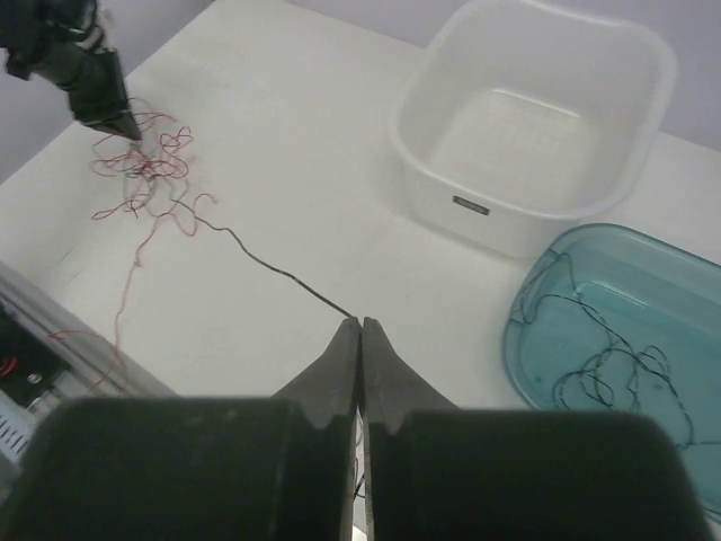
The distance between the lens and pixel <304, 517> is 4 cm.
The distance from the camera to pixel <584, 144> is 66 cm.
Of pixel <499, 401> and pixel <54, 189>, the one sitting further away is pixel <54, 189>.
The camera is separated from pixel <690, 25> by 55 cm.
Of pixel <692, 104> and pixel <116, 159>, the more distant from the viewpoint is pixel <116, 159>.
Measured in 3D, the distance from pixel <54, 189> to pixel <499, 401> is 75 cm.
The 3D distance between pixel <584, 144> and pixel <304, 517> comes to 74 cm.
